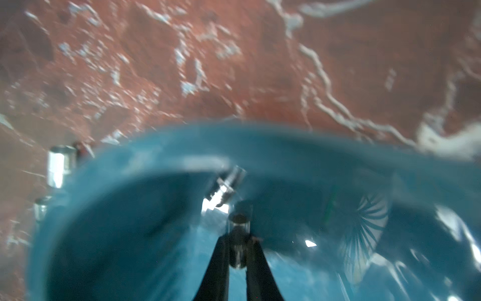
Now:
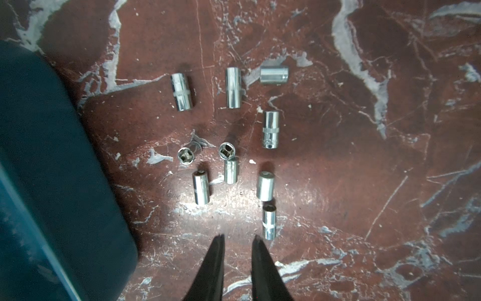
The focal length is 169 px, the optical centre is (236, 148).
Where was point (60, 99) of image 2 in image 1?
out of view
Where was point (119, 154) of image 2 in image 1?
out of view
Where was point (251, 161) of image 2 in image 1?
out of view
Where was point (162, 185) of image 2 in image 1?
out of view
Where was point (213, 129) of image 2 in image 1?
out of view
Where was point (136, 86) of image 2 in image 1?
out of view
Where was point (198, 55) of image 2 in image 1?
out of view
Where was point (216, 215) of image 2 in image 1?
out of view
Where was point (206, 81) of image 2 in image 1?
out of view
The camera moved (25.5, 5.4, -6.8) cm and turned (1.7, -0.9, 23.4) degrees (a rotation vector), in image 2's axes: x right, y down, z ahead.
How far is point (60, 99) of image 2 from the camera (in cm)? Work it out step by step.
Match in image 1: out of view, so can't triangulate
Depth by eye: about 13.1 cm
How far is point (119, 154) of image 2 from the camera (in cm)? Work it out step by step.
Match in image 1: out of view, so can't triangulate
Depth by eye: about 15.7 cm
